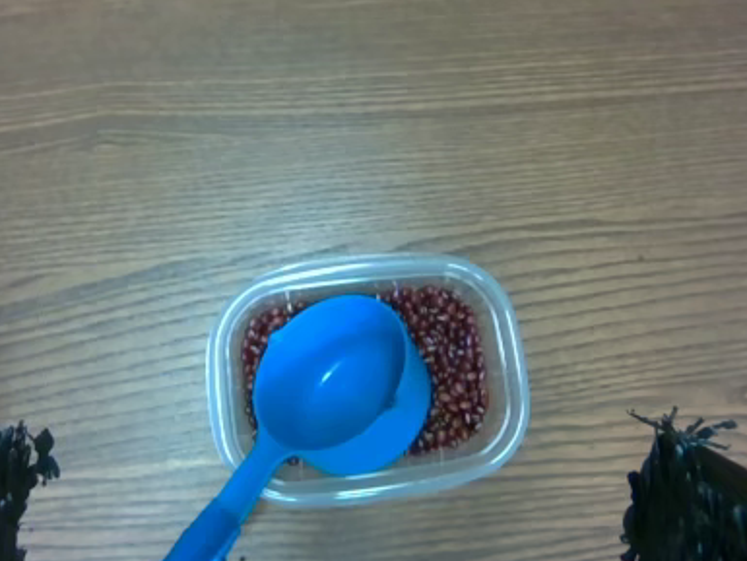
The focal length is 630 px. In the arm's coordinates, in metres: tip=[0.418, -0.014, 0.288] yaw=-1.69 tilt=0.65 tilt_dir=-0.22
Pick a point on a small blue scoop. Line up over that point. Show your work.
Small blue scoop: pixel (342, 383)
Going straight down, the gripper lands at: (307, 406)
Gap right in the image ≈ 0.016 m
Gap up in the image ≈ 0.011 m
Image right, in the arm's axes = (cos(yaw), sin(yaw)) = (cos(-1.69), sin(-1.69)) = (-0.119, -0.993)
Image up, in the arm's axes = (-sin(yaw), cos(yaw)) = (0.993, -0.119)
Move = gap right × image right + gap up × image up = 0.016 × (-0.119, -0.993) + 0.011 × (0.993, -0.119) = (0.009, -0.017) m
Goal = tip + move = (0.418, -0.014) + (0.009, -0.017) = (0.427, -0.031) m
Length of the move = √(0.009² + (-0.017)²) = 0.019 m
Lined up before moving (within 0.02 m)? 0.019 < 0.02, so yes
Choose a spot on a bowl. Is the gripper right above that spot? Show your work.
Bowl: pixel (313, 280)
Going straight down, the gripper lands at: (307, 406)
Gap right in the image ≈ 0.003 m
Gap up in the image ≈ 0.062 m
Image right, in the arm's axes = (cos(yaw), sin(yaw)) = (cos(-1.69), sin(-1.69)) = (-0.119, -0.993)
Image up, in the arm's axes = (-sin(yaw), cos(yaw)) = (0.993, -0.119)
Move = gap right × image right + gap up × image up = 0.003 × (-0.119, -0.993) + 0.062 × (0.993, -0.119) = (0.061, -0.010) m
Goal = tip + move = (0.418, -0.014) + (0.061, -0.010) = (0.479, -0.024) m
Length of the move = √(0.061² + (-0.010)²) = 0.062 m
Lined up (within 0.02 m)? 0.062 ≥ 0.02, so no
